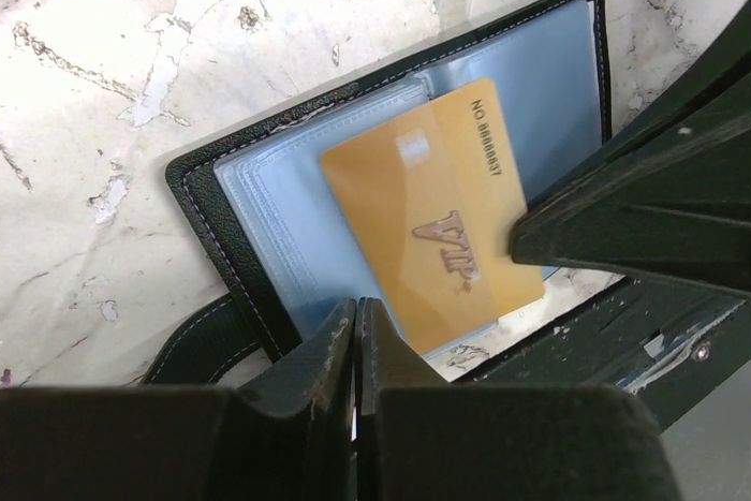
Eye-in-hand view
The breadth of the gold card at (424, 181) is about 0.06 m.
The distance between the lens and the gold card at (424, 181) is 0.14 m.
